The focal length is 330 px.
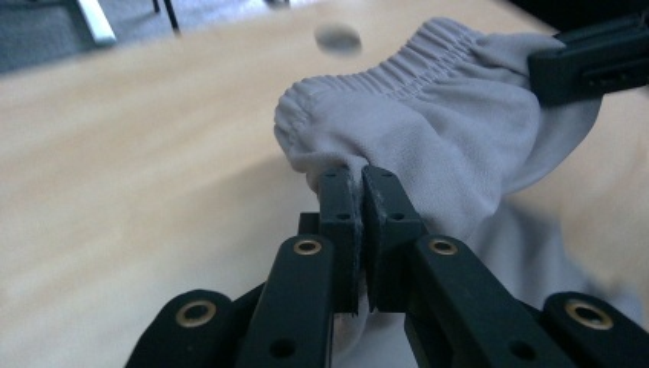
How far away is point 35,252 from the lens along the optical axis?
19.9 cm

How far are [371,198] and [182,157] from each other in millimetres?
201

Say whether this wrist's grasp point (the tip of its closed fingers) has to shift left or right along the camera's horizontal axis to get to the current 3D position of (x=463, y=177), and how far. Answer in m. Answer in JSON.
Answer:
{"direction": "right", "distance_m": 0.037}

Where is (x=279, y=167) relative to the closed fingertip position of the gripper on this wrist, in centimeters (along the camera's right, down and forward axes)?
(-4.4, -2.0, 13.8)

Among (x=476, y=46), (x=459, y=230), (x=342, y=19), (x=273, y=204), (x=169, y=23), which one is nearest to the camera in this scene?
(x=459, y=230)

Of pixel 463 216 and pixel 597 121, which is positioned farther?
pixel 597 121

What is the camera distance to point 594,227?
0.814 ft

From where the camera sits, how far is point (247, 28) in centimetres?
34.8

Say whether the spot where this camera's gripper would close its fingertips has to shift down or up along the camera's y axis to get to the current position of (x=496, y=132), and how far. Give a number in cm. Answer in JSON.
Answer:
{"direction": "up", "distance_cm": 2.7}

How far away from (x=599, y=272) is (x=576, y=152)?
113 millimetres

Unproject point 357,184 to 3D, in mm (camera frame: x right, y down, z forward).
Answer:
(10, 0, 100)

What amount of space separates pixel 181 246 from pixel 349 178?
154mm

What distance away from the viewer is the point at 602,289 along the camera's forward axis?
0.219 metres

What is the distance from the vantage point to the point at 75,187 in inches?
8.91

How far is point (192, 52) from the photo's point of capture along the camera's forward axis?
0.318 meters

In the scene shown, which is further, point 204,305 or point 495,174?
point 495,174

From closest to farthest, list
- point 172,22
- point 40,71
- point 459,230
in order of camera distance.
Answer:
1. point 459,230
2. point 40,71
3. point 172,22

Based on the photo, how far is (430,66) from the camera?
6.08 inches

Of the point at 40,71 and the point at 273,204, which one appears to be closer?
the point at 273,204

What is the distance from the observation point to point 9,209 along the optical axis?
214 millimetres

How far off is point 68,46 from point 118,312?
145.1 centimetres

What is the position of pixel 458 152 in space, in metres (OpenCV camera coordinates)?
(0.048, -0.011, 0.120)

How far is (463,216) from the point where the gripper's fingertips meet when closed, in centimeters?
3.6

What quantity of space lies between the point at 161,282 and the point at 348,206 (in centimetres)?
16.1

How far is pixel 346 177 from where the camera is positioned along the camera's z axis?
0.097 metres

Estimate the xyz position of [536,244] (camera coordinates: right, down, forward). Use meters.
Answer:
(0.151, 0.043, 0.236)

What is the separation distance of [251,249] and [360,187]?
133 mm
